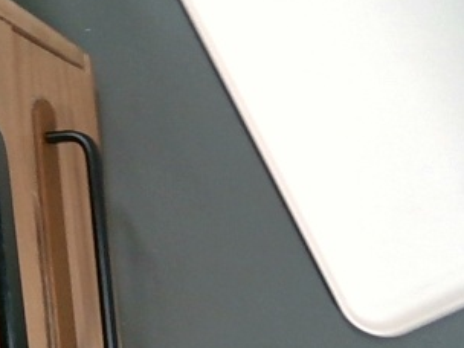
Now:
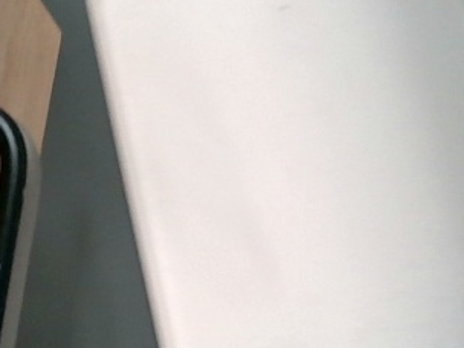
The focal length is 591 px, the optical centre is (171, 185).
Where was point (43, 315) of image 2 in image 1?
[197, 234]
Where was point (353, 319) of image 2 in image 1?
[459, 174]
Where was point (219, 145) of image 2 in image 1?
[308, 57]
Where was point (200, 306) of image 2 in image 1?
[326, 195]
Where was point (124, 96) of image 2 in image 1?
[215, 36]
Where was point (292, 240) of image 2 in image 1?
[391, 121]
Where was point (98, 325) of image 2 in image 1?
[245, 232]
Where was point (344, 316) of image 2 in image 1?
[450, 174]
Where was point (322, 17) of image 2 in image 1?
out of view
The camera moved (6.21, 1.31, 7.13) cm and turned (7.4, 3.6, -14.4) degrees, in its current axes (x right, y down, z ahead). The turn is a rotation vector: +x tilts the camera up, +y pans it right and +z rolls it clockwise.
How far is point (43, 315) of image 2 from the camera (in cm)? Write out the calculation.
Match in image 1: (197, 234)
Lens distortion: small
Corrected for the turn = (197, 234) rotated by (-7.4, -3.6, 14.4) degrees = (137, 312)
Parallax in x = 137 − 43 = 94 px
Pixels from centre = 137 − 171 = -34 px
Depth = (focal length × move right − pixels from centre × move ahead) ÷ parallax = (591 × 6.21 − (-34) × 7.13) ÷ 94 = (3670.11 − (-242.42)) ÷ 94 = 3912.53 ÷ 94 = 41.6 cm
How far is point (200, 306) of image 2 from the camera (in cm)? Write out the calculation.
Match in image 1: (326, 195)
Lens distortion: small
Corrected for the turn = (326, 195) rotated by (-7.4, -3.6, 14.4) degrees = (272, 304)
Parallax in x = 272 − 200 = 72 px
Pixels from centre = 272 − 171 = 101 px
Depth = (focal length × move right − pixels from centre × move ahead) ÷ parallax = (591 × 6.21 − 101 × 7.13) ÷ 72 = (3670.11 − 720.13) ÷ 72 = 2949.98 ÷ 72 = 41.0 cm
